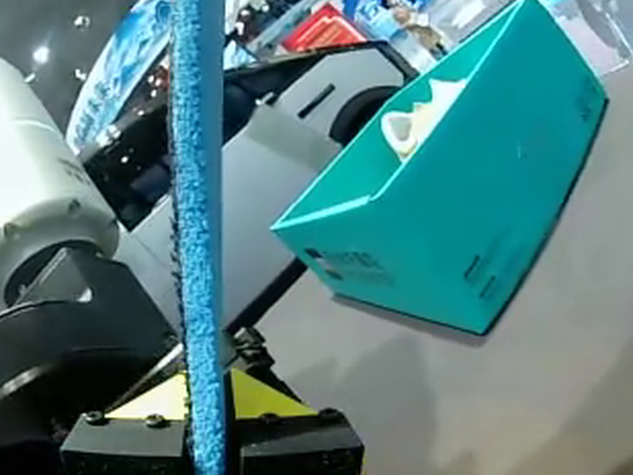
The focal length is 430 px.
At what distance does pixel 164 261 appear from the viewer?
2.42 metres

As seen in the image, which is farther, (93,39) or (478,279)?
(93,39)

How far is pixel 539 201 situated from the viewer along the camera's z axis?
0.33 m

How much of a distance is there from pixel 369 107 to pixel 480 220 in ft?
8.50

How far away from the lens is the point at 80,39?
5.61m

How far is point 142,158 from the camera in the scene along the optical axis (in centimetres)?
253.6

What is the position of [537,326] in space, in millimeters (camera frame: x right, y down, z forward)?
(157, 62, 271)

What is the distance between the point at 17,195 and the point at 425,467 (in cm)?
28.8

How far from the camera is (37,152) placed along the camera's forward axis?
0.20 metres

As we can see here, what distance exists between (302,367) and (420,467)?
29.4cm

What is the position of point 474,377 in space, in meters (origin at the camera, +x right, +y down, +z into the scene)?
(0.117, 0.098, 0.286)

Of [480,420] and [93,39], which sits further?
[93,39]

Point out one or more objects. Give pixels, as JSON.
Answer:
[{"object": "insole", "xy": [203, 136]}]

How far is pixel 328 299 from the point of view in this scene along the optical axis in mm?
663

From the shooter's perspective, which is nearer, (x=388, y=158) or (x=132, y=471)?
(x=132, y=471)

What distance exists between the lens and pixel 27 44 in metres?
4.85

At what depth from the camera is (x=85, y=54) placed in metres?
5.82

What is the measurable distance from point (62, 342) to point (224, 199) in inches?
96.36
